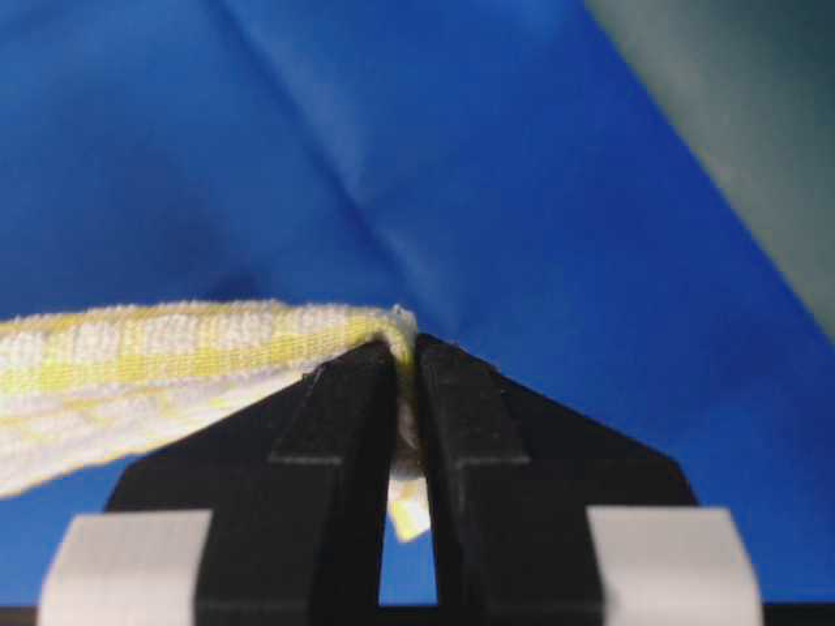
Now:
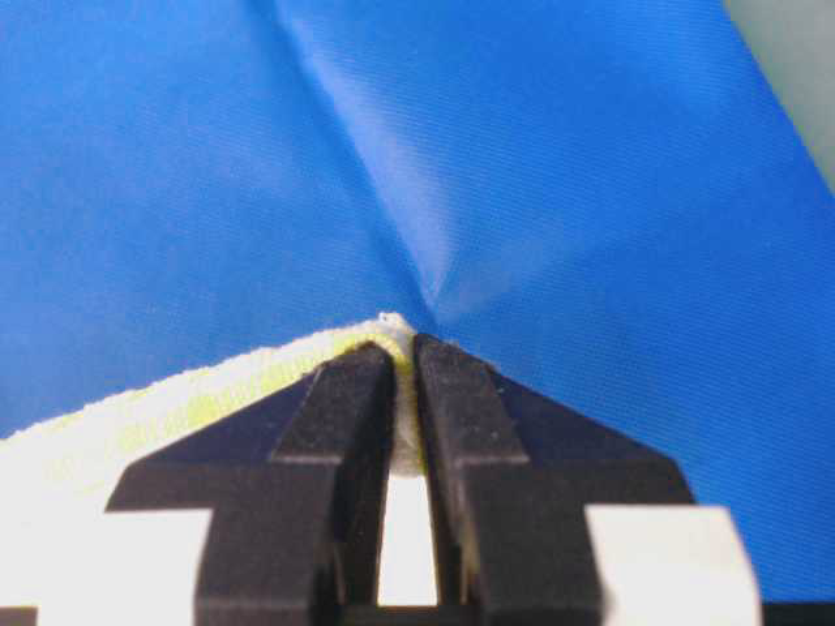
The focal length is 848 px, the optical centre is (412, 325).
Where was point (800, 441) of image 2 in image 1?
[646, 261]
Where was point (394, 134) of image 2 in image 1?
[328, 74]
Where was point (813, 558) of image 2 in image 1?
[662, 343]
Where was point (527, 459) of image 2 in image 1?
on the gripper
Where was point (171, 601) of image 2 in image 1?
on the gripper
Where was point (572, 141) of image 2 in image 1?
[461, 66]
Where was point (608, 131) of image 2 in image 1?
[488, 56]
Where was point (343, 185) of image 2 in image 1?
[292, 113]
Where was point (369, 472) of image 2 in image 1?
on the gripper
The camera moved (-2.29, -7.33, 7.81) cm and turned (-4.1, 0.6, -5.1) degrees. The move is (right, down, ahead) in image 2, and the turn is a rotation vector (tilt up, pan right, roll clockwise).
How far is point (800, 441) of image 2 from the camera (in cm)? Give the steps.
Match in image 1: (646, 261)
Lens distortion: small
Corrected for the turn = (646, 261) rotated by (4.1, -0.6, 5.1) degrees = (646, 221)
Parallax in y = 221 - 441 = -220 px
Pixels from centre = 221 - 325 = -104 px
Depth = (focal length * move down - pixels from centre * move ahead) / parallax = (848 * (-7.33) - (-104) * 7.81) / (-220) = (-6215.84 - (-812.24)) / (-220) = -5403.6 / (-220) = 24.6 cm
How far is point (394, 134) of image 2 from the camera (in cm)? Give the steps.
Match in image 1: (328, 74)
Lens distortion: small
Corrected for the turn = (328, 74) rotated by (4.1, -0.6, 5.1) degrees = (343, -1)
Parallax in y = -1 - 134 = -135 px
Pixels from centre = -1 - 325 = -326 px
Depth = (focal length * move down - pixels from centre * move ahead) / parallax = (848 * (-7.33) - (-326) * 7.81) / (-135) = (-6215.84 - (-2546.06)) / (-135) = -3669.78 / (-135) = 27.2 cm
